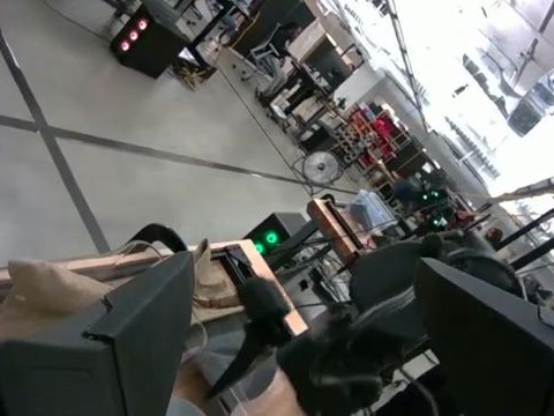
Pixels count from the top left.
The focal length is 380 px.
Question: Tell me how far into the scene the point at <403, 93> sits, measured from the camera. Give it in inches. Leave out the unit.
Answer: 197

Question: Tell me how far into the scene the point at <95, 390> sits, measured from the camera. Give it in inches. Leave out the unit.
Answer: 2

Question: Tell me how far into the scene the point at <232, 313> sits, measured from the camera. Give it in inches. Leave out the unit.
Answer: 27

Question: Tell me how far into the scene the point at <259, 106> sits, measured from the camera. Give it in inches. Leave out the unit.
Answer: 220

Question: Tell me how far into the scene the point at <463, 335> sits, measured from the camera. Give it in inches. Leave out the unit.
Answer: 3

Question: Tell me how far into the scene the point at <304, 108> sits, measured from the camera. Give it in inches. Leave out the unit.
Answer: 210

